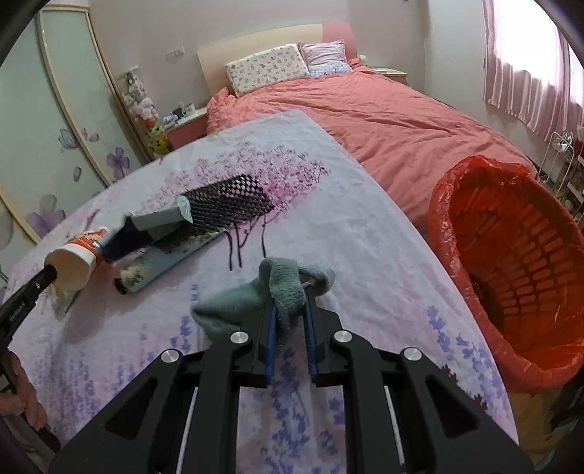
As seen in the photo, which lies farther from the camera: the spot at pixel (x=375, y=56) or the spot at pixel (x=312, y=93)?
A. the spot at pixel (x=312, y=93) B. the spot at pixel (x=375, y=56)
B. the spot at pixel (x=375, y=56)
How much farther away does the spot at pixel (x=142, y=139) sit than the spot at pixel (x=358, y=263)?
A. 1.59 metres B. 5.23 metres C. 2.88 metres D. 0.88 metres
A. 1.59 metres
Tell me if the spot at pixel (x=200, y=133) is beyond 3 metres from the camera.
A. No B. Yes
A. No
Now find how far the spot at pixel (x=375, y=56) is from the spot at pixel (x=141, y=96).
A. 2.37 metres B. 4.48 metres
A. 2.37 metres
